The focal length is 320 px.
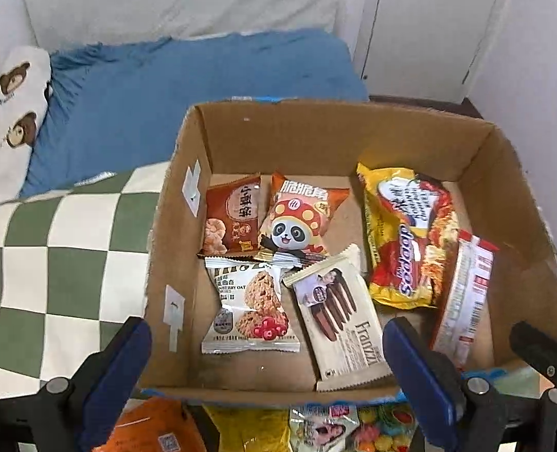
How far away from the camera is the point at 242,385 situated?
0.246 m

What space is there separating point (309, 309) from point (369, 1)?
5.053ft

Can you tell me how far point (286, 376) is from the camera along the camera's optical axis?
24.9 cm

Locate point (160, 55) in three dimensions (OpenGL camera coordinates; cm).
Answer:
(-46.5, 69.3, -108.6)

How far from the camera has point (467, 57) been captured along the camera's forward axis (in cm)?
146.8

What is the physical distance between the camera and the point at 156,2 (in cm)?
103.2

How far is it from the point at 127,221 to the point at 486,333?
1.287 ft

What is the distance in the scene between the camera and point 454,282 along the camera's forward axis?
0.805 feet

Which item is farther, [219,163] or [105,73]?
[105,73]

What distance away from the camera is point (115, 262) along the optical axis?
27.9 centimetres

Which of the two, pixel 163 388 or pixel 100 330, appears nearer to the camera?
pixel 163 388

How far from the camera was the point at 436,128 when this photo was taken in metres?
0.285

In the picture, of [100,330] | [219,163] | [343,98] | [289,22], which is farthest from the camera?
[289,22]

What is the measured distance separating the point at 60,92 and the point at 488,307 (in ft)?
4.592

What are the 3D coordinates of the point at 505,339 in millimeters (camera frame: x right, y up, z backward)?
(229, -112, -242)

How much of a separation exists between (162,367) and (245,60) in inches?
44.89

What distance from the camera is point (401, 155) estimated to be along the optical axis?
32.1cm

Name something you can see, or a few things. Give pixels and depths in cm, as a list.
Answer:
- cardboard box (181, 211): 25.6 cm
- checkered blanket (22, 252): 26.6 cm
